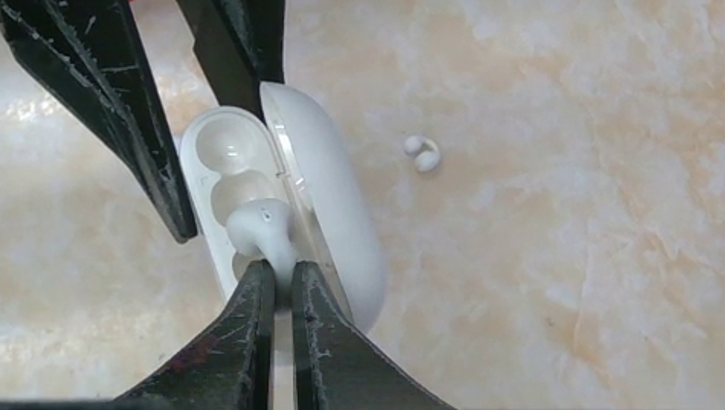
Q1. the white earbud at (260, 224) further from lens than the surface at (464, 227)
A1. no

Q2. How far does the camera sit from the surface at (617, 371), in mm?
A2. 466

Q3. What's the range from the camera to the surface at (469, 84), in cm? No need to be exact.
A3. 49

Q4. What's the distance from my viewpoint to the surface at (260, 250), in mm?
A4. 150

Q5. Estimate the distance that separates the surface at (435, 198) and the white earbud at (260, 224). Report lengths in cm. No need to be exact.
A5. 33

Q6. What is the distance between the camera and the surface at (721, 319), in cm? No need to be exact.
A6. 49

